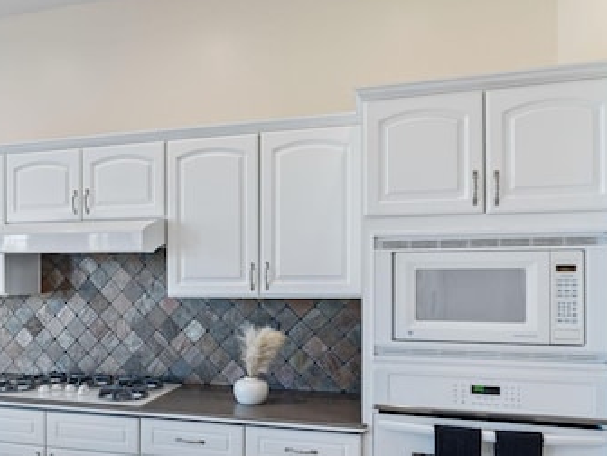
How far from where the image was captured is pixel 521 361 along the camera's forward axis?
2159mm

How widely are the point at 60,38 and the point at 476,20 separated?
90.8 inches

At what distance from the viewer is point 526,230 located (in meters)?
2.21

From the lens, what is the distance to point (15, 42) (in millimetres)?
3372

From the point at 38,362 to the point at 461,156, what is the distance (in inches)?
101

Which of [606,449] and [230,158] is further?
[230,158]

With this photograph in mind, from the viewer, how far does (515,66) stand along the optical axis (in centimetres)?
299

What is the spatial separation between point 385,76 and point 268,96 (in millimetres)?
605

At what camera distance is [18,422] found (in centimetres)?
243

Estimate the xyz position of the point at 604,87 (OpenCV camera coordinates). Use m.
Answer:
(1.02, -0.47, 2.23)

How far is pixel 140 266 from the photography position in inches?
123

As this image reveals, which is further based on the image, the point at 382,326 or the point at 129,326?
the point at 129,326

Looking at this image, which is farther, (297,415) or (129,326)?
(129,326)

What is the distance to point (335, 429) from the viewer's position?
2248 mm

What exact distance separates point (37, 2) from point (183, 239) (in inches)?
69.7

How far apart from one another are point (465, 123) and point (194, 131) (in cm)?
122

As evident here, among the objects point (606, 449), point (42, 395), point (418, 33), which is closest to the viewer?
point (606, 449)

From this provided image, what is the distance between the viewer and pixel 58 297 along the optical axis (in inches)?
125

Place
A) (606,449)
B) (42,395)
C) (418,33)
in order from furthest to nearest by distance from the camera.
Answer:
1. (418,33)
2. (42,395)
3. (606,449)

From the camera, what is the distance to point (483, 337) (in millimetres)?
2190

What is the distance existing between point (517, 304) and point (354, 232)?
2.42 ft

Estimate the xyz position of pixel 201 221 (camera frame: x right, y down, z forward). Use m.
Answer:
(-0.51, -0.03, 2.74)

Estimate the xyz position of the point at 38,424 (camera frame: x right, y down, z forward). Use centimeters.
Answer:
(-124, 92, 242)
